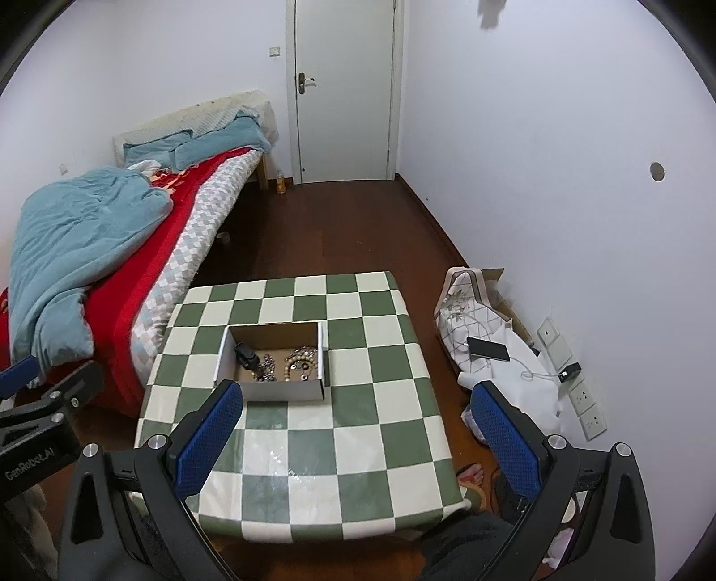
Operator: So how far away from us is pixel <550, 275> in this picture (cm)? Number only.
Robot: 76.0
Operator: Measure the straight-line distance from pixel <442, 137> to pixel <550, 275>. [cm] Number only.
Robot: 110.8
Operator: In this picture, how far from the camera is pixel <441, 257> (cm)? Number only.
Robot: 155.5
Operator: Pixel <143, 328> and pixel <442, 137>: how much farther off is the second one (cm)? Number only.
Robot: 85.2
